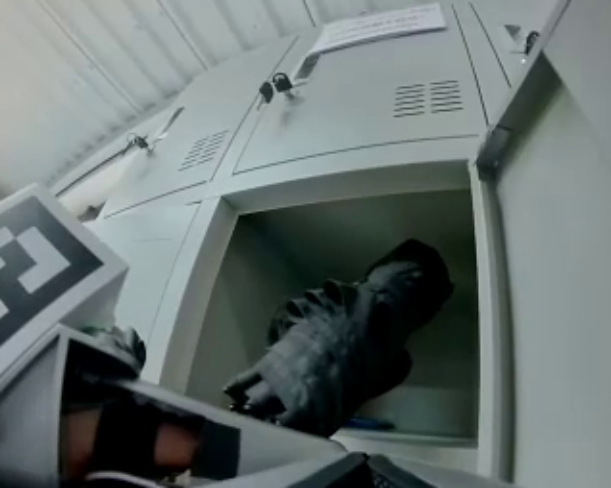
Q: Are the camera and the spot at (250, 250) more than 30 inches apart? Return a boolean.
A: False
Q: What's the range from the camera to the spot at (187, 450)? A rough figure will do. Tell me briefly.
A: 3 inches from the camera.
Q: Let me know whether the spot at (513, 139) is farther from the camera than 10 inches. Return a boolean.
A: False
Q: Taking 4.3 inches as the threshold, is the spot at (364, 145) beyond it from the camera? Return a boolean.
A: True
